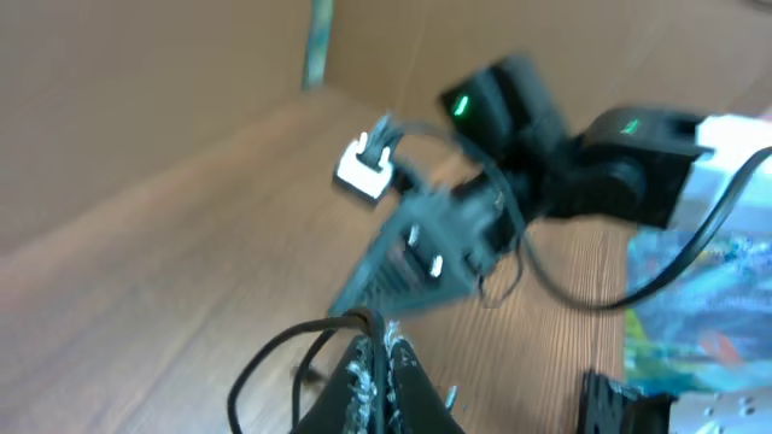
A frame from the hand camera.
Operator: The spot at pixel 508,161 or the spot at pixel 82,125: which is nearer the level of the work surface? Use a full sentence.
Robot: The one that's lower is the spot at pixel 82,125.
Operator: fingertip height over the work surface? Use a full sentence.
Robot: The fingertips are 396mm off the work surface.
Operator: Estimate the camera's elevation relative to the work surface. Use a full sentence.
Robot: The lens's height over the work surface is 485mm.
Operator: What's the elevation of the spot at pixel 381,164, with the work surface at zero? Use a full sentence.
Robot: Measured up from the work surface, the spot at pixel 381,164 is at 317mm.
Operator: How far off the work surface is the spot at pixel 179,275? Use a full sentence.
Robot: The spot at pixel 179,275 is 0mm above the work surface.
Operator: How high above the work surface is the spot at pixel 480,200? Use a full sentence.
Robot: Measured up from the work surface, the spot at pixel 480,200 is at 319mm.
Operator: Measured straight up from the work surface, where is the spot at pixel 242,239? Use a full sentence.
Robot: Relative to the work surface, the height of the spot at pixel 242,239 is 0mm.
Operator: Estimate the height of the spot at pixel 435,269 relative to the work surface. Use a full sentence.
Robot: Relative to the work surface, the height of the spot at pixel 435,269 is 315mm.
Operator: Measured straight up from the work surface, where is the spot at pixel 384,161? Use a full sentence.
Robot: Relative to the work surface, the height of the spot at pixel 384,161 is 319mm.
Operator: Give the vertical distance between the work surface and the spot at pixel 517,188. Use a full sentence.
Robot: The spot at pixel 517,188 is 327mm above the work surface.
